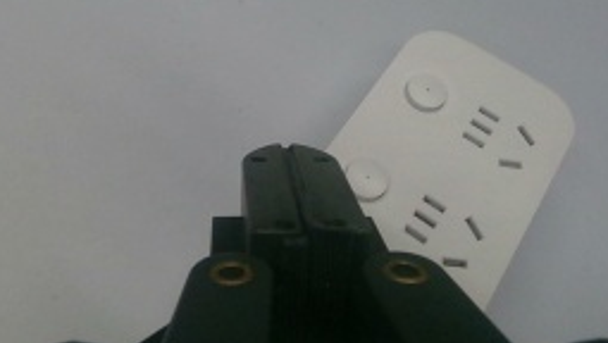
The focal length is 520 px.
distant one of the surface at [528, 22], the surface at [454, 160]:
The surface at [528, 22].
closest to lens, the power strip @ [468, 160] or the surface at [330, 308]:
The surface at [330, 308].
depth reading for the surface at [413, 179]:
7 inches.
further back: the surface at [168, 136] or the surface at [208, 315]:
The surface at [168, 136].
